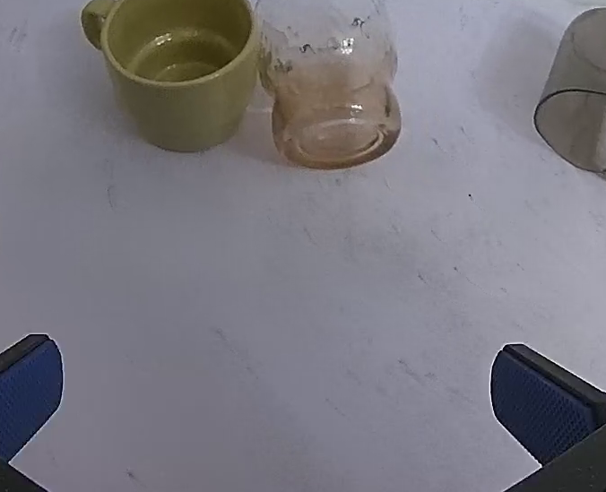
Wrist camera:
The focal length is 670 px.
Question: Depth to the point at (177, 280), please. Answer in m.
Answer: 0.403

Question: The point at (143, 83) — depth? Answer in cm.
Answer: 38.1

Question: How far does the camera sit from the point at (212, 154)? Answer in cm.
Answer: 44.1

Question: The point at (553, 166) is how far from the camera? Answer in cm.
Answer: 45.0

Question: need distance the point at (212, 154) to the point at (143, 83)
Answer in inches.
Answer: 3.0

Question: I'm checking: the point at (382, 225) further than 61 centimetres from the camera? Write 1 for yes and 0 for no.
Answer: 0

